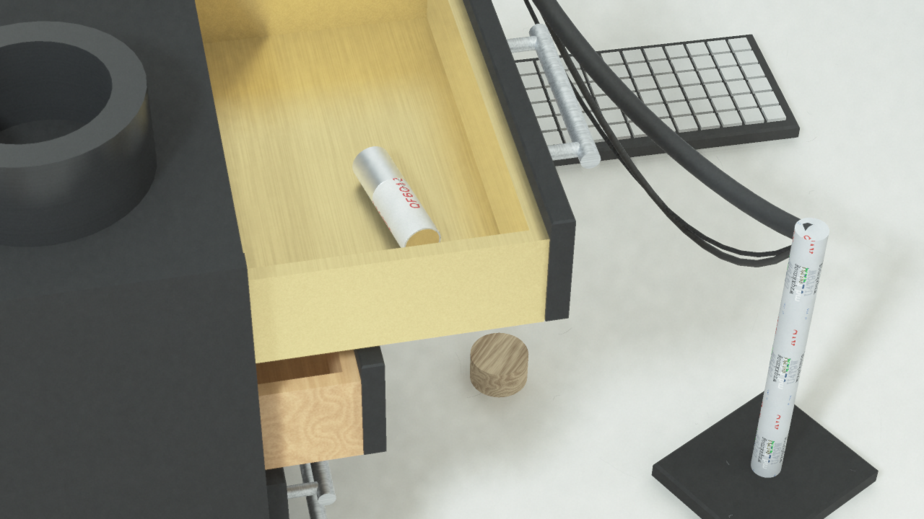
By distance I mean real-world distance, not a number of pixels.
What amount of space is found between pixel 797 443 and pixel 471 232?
16.43 inches

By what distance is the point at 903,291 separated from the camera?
4.726 ft

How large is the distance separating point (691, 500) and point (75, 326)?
0.549m

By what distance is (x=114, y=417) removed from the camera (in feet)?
2.963

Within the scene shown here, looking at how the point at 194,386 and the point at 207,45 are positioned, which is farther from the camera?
the point at 207,45

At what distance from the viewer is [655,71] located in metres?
1.605

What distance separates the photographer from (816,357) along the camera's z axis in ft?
4.558

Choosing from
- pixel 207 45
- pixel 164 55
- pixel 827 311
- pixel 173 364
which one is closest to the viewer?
pixel 173 364

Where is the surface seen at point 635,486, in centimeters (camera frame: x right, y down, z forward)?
(11.9, 15.6, 129.8)

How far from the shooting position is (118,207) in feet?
2.860

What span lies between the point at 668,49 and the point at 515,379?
412 mm

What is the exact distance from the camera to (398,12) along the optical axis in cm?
111.7

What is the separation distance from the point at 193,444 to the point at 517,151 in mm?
218

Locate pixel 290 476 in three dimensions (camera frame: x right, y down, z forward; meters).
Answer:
(-0.118, 0.149, 1.300)

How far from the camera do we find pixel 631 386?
136.5 centimetres

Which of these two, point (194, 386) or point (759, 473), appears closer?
point (194, 386)

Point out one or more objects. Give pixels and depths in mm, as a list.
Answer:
- cylinder (499, 365): 1346 mm

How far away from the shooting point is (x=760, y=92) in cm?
159.0
